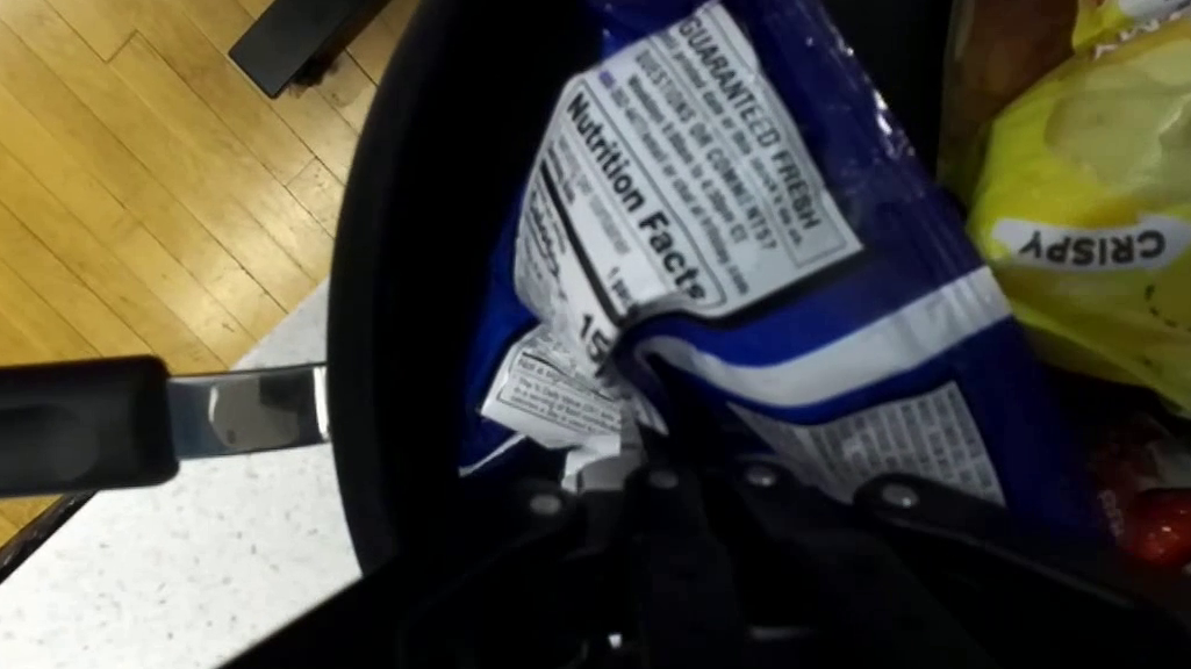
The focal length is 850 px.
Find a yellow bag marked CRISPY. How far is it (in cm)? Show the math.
Position in the image: (1109, 187)
Edges: (1106, 45), (1106, 378)
Size in pixels = 378 - 45 = 333 px
Real size ≈ 5.4 cm
Distance from the camera = focal length × real size / size in pixels = 850 × 5.4 / 333 = 13.8 cm
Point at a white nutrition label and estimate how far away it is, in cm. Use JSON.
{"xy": [912, 437], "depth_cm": 13.3}
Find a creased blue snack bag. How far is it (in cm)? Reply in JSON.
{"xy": [741, 268], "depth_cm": 13.4}
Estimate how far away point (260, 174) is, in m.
1.080
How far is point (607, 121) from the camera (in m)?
0.138
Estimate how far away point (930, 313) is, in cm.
12.6
